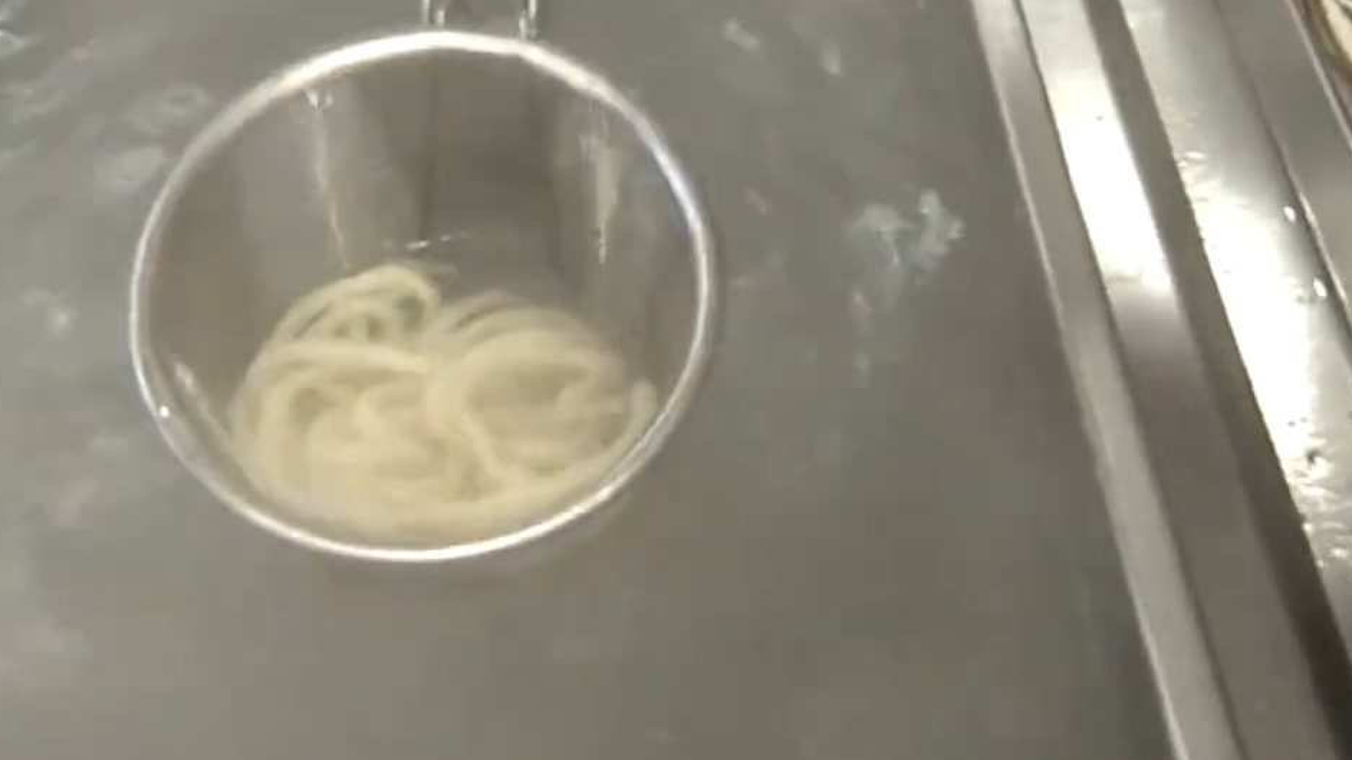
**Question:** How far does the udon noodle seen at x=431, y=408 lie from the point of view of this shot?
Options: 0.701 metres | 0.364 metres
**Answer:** 0.701 metres

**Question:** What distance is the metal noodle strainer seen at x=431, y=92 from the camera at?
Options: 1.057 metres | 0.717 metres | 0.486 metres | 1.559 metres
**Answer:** 0.717 metres

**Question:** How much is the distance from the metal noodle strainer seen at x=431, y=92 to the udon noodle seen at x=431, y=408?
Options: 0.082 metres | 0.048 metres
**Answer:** 0.082 metres

